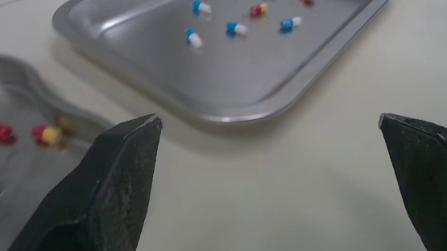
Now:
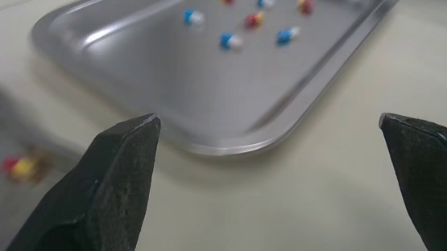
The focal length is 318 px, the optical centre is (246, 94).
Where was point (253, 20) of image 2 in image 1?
[258, 10]
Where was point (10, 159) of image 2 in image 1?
[37, 127]
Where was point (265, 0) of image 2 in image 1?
out of view
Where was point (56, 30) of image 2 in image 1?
[75, 17]
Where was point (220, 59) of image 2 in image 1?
[226, 44]
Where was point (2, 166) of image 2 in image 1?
[30, 134]
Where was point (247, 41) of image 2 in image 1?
[252, 28]
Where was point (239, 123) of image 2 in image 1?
[245, 100]
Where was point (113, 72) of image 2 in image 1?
[128, 55]
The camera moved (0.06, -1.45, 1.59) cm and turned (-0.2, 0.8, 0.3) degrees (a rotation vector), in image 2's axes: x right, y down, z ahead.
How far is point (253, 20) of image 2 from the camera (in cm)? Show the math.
In image 1: (258, 10)
Lens distortion: small
Corrected for the turn = (258, 10) rotated by (0.2, -0.8, -0.3) degrees = (253, 9)
Disparity in y = 9 − 20 = -11 px
Pixels from centre = 9 − 94 = -85 px
Depth = (focal length × move down − pixels from centre × move ahead) ÷ disparity = (318 × (-1.45) − (-85) × 1.59) ÷ (-11) = (-461.1 − (-135.15)) ÷ (-11) = -325.95 ÷ (-11) = 29.6 cm
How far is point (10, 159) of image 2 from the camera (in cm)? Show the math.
In image 1: (37, 127)
Lens distortion: too large to triangulate
Depth by eye ≈ 16.4 cm
